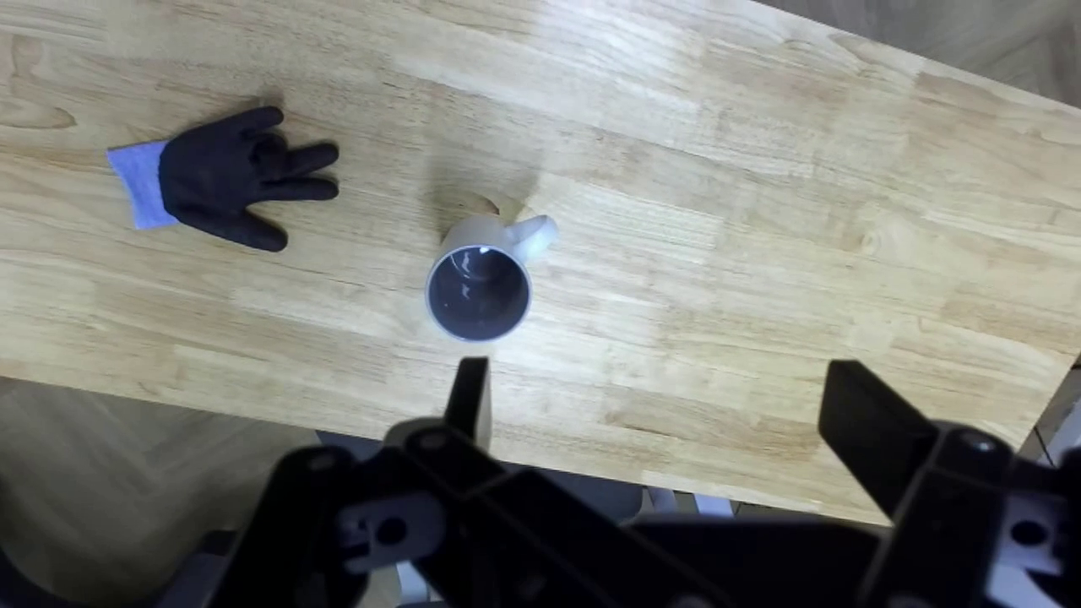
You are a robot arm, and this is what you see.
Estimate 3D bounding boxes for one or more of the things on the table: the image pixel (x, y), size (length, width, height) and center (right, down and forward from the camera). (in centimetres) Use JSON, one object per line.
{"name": "black glove", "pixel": [209, 175], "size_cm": [13.8, 12.3, 2.3], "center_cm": [-26.0, -11.4, 55.3]}

